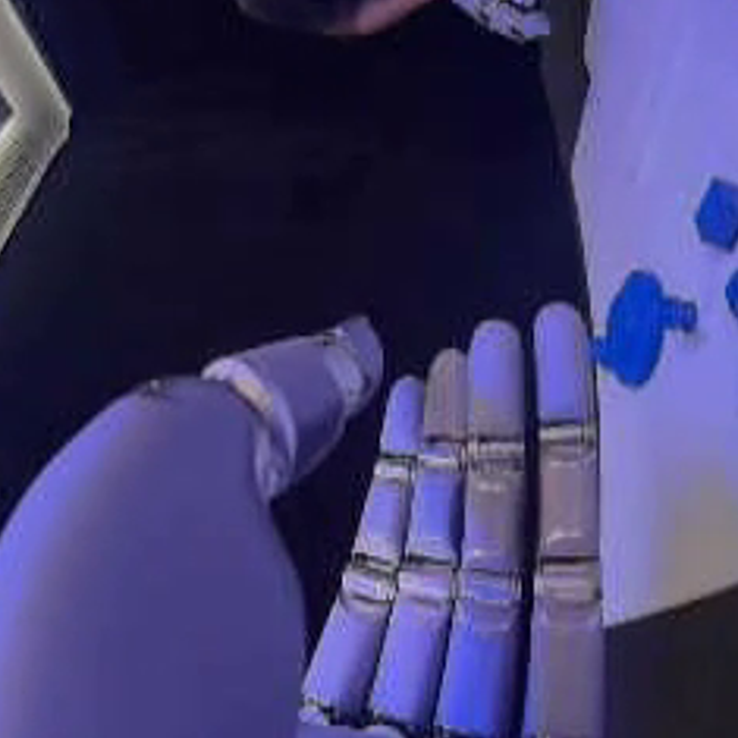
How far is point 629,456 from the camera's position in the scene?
10.23 inches

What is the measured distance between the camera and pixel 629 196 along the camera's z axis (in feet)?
0.91

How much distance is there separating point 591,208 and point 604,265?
0.06 m

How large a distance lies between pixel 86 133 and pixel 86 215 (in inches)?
20.43

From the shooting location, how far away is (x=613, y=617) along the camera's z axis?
0.24m

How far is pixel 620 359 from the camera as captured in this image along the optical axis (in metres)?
0.26

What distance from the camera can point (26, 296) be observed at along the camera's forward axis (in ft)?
3.24

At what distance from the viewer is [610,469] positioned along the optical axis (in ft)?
0.94

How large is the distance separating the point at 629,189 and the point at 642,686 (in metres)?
0.26

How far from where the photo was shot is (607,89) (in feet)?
1.02

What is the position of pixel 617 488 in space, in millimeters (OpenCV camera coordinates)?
(176, 58, 272)

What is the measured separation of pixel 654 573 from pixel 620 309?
13.1cm

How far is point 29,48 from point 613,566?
2.29m

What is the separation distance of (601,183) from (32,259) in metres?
1.44

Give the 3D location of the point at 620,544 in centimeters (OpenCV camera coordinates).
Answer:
(17.1, 8.4, 25.3)

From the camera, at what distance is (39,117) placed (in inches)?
53.08

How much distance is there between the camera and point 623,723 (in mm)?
197

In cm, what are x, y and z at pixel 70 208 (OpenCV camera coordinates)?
(-90.7, -45.4, 111.5)
